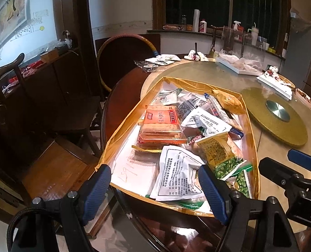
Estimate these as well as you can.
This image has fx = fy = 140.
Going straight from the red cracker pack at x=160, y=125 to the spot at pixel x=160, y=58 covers 588 mm.
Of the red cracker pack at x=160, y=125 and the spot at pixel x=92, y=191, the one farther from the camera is the red cracker pack at x=160, y=125.
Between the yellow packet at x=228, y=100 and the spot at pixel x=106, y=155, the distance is 238 mm.
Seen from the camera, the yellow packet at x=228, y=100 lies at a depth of 243 mm.
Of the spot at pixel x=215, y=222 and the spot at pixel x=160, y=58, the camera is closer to the spot at pixel x=215, y=222.
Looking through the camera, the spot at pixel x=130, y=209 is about 183 mm away.
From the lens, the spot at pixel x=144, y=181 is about 180 mm away.
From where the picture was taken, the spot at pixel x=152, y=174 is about 189 mm away.
